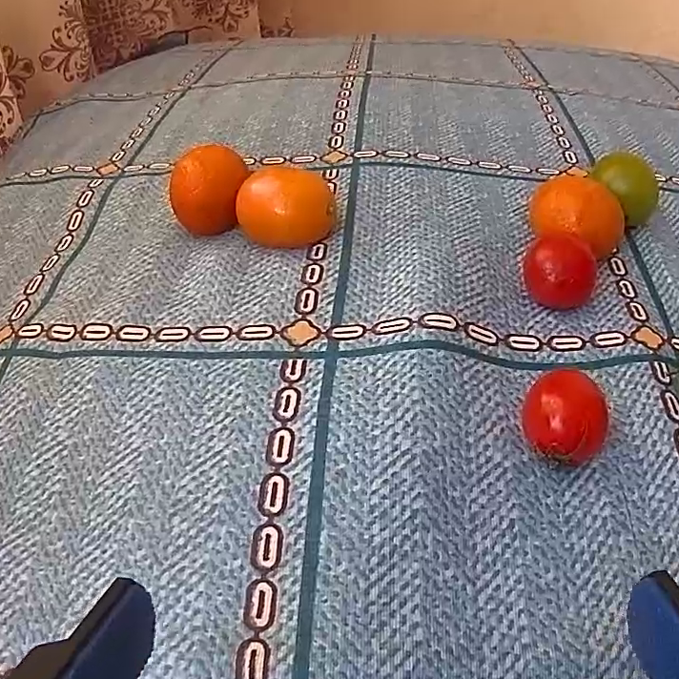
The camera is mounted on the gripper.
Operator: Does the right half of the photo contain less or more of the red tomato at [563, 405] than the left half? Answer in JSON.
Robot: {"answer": "more"}
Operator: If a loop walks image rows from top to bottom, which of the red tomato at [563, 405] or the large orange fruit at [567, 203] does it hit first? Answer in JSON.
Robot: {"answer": "the large orange fruit"}
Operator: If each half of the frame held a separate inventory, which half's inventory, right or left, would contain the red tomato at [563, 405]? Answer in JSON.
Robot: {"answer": "right"}
